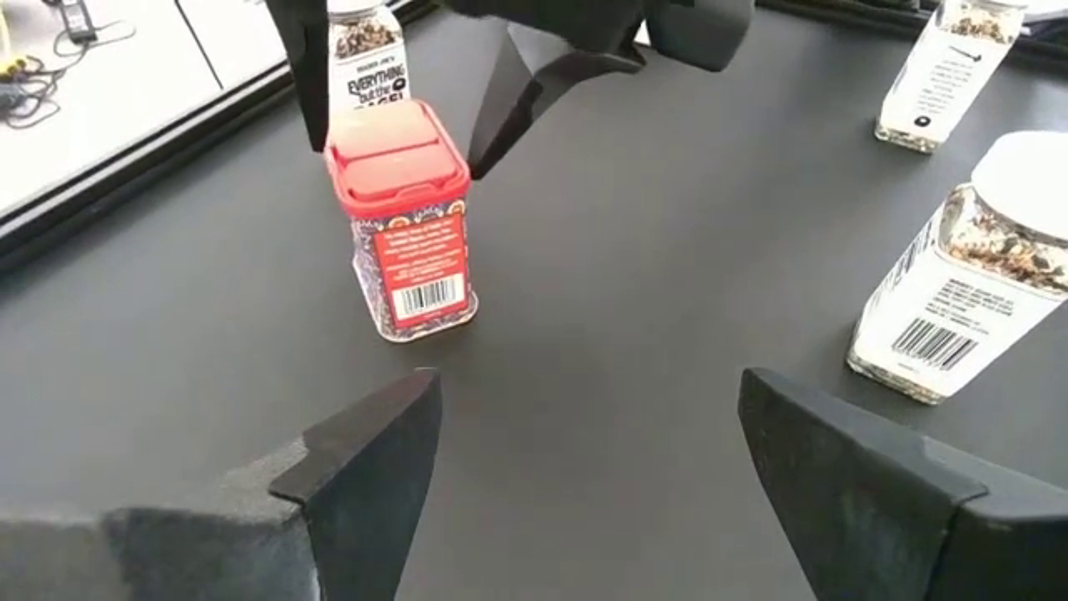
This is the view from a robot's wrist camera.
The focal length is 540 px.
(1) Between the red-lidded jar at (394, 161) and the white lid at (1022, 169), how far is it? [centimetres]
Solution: 21.3cm
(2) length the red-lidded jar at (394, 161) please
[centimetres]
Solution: 9.7cm
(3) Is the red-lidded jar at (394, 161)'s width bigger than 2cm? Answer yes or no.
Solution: yes
